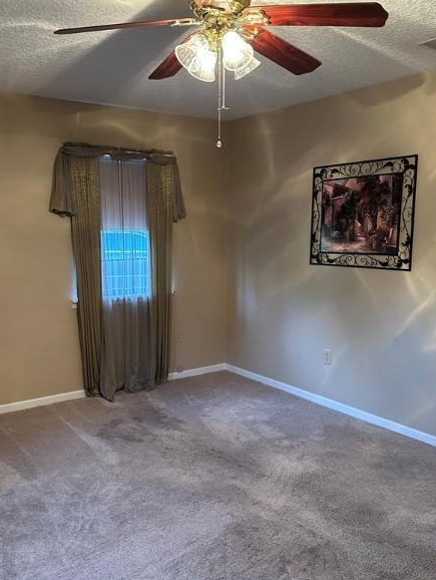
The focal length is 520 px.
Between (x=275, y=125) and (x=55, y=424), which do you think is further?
(x=275, y=125)

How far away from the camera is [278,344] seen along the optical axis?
4.72 meters

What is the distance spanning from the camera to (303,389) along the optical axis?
448cm

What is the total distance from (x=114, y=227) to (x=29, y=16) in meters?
2.05

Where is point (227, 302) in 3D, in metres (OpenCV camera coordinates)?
(0.10, 0.13, 5.26)

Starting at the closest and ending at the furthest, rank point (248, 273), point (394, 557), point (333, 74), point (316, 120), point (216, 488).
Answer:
point (394, 557) → point (216, 488) → point (333, 74) → point (316, 120) → point (248, 273)

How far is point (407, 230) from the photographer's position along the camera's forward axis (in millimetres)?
3622

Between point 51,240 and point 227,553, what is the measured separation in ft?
9.28

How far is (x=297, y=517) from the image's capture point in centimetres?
261

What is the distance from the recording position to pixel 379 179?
3784 mm

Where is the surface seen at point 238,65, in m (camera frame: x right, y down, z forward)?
(0.09, -0.97, 2.32)

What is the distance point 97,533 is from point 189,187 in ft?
10.8

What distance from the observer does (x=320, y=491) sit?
287 centimetres

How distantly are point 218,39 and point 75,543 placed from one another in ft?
7.58

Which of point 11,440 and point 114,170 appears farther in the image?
point 114,170

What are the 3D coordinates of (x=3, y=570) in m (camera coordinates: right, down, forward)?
(-0.93, 1.21, 2.16)

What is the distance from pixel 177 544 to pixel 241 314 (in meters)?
2.94

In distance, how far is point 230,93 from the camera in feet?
13.0

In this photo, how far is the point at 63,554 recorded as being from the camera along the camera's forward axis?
2.28 metres

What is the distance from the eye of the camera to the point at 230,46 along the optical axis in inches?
87.4

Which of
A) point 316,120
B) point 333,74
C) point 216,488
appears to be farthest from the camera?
point 316,120

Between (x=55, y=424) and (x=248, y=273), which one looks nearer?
(x=55, y=424)

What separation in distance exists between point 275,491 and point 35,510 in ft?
4.26
